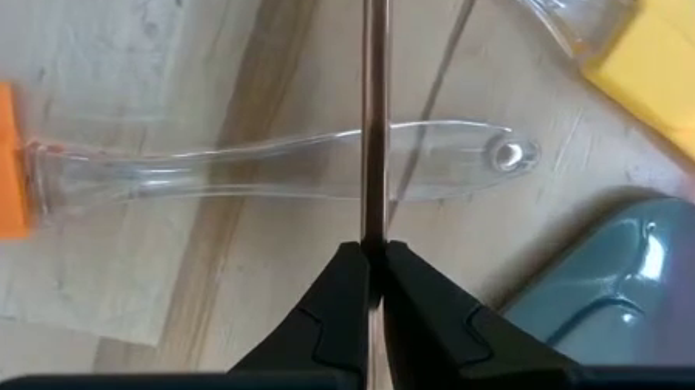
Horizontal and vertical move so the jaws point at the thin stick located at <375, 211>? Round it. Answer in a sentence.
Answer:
To line the gripper up with the thin stick located at <375, 211>, it should move 0 centimeters left and 1 centimeter up.
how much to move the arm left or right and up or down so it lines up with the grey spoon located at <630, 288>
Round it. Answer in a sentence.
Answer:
Relative to where the gripper currently aims, the grey spoon located at <630, 288> lies 7 centimeters right and 2 centimeters down.
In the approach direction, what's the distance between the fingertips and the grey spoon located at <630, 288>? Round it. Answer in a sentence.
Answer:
Looking down the gripper's axis, the fingertips are behind the grey spoon located at <630, 288> by 2 centimeters.
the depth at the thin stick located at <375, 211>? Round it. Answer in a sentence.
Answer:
The depth of the thin stick located at <375, 211> is 12 centimeters.
